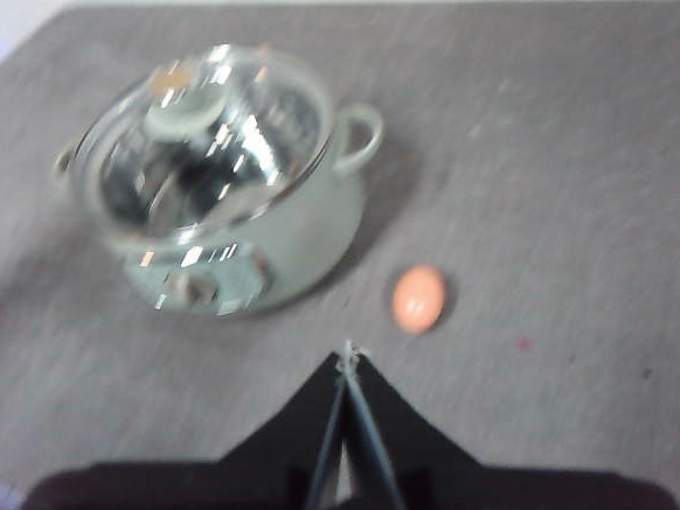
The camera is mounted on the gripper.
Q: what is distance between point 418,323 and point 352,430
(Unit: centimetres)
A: approximately 33.3 centimetres
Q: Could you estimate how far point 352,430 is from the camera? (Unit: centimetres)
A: approximately 10.7 centimetres
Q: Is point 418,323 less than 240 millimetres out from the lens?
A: no
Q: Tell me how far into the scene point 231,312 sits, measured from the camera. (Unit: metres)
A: approximately 0.462 metres
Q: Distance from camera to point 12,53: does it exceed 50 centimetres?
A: yes
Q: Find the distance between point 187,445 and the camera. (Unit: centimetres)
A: approximately 44.1 centimetres
